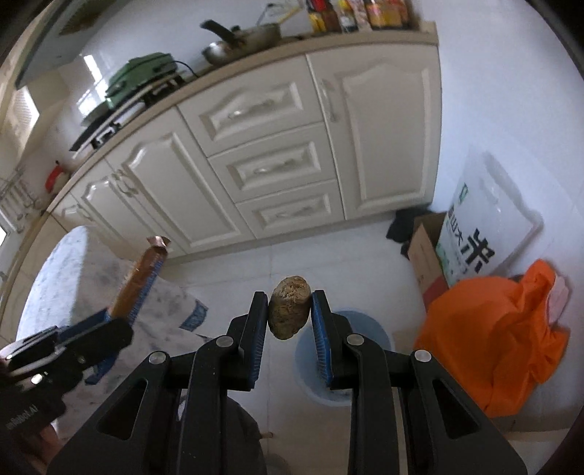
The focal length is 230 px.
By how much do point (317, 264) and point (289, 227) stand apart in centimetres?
19.6

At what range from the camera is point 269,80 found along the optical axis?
1.663 feet

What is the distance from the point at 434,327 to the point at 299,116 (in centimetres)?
64.0

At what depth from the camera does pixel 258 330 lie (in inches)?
3.57

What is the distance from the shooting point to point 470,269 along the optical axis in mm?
420

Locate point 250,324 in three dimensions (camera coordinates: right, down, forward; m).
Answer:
(-0.015, 0.037, 0.092)

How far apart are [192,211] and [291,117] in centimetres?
55.7

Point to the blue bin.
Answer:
(372, 332)

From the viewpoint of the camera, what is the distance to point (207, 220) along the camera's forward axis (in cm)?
93.5

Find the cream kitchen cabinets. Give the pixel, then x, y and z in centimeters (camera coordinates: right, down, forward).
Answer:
[277,145], at (-2.7, -29.8, 67.5)

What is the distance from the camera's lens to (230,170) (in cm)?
74.2

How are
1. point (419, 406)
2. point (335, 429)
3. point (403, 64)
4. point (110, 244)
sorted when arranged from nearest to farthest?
point (419, 406) < point (403, 64) < point (335, 429) < point (110, 244)

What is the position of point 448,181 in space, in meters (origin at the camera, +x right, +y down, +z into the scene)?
(0.585, -0.212, 0.642)

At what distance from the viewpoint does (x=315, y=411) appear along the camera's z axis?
1.894 ft

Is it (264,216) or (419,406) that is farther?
(264,216)

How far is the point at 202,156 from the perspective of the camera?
69.2cm

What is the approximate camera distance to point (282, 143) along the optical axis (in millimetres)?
669

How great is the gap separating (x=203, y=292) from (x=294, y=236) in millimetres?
527

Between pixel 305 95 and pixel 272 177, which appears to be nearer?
pixel 305 95
